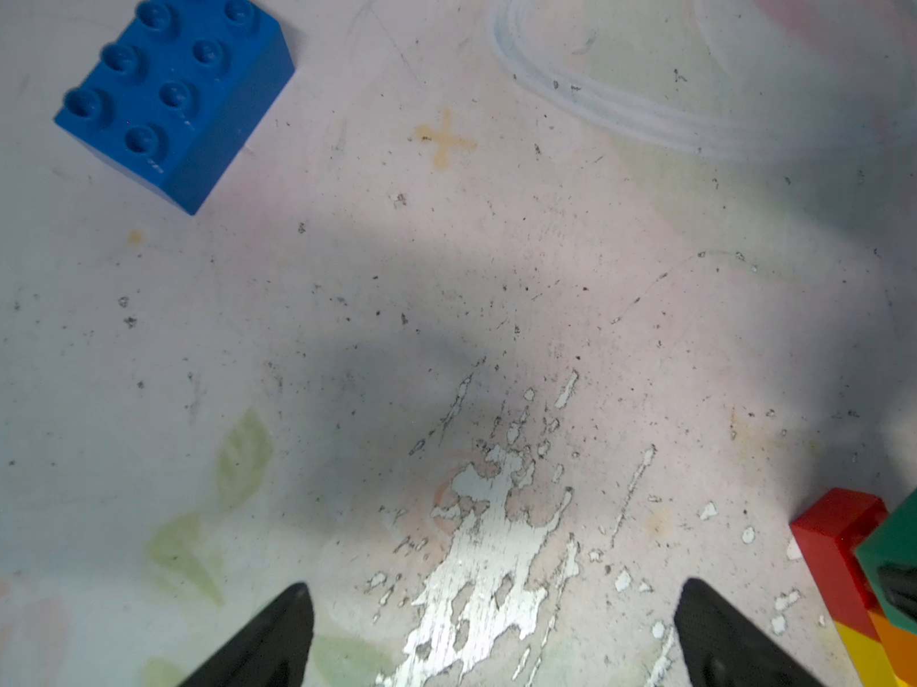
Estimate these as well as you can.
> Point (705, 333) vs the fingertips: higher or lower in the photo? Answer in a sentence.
Point (705, 333) is higher in the photo.
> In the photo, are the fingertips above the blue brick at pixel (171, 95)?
No.
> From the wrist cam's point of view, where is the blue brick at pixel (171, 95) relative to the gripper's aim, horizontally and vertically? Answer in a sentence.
Slide 99 mm left and 104 mm up.
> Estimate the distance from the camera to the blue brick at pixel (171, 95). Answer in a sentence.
I'd estimate 118 mm.
